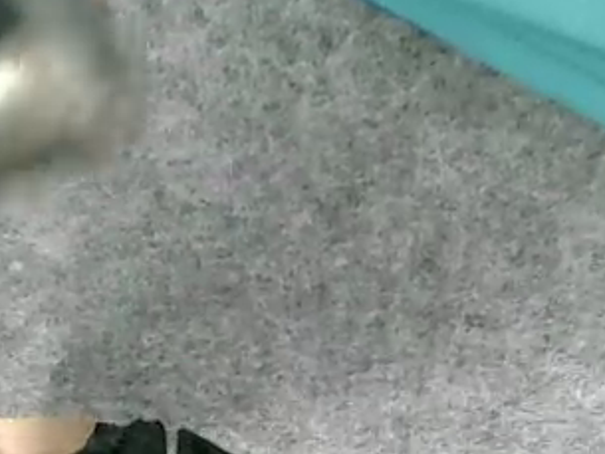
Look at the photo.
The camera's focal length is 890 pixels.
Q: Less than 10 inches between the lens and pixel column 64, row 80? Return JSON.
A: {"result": true}
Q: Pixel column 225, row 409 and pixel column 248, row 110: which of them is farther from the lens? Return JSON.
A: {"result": "pixel column 225, row 409"}
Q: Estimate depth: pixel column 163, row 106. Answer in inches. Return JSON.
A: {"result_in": 6.9}
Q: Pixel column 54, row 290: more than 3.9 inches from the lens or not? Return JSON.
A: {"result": true}
